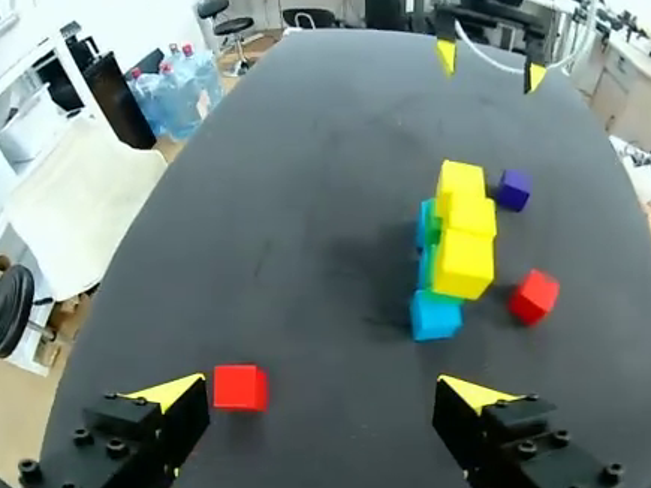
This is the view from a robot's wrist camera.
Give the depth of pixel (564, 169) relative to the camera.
Roughly 12.9 inches
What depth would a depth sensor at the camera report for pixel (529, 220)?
Roughly 11.3 inches
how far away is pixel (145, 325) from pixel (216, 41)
Roughly 110.7 inches
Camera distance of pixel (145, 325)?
Roughly 10.1 inches
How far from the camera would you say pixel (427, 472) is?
Roughly 6.8 inches
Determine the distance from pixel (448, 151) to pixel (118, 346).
Roughly 16.5 inches
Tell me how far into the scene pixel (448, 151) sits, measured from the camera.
Roughly 13.8 inches
